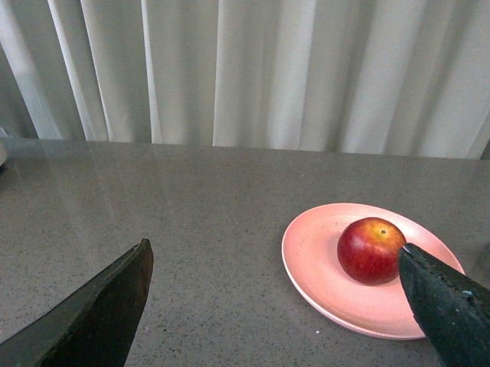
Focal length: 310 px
Question: If the pink plate near (366, 310) slid sideways at a constant speed, which way, right or left, would get it out of the photo later?
Answer: left

Question: Would the centre of the photo get closer to the pink plate near (366, 310) if the pink plate near (366, 310) were nudged slightly leftward?
Answer: yes

Question: In a 1x2 grid whose cells are indexed by decreasing x, which cell contains the apple, column 1 or column 0?
Answer: column 0

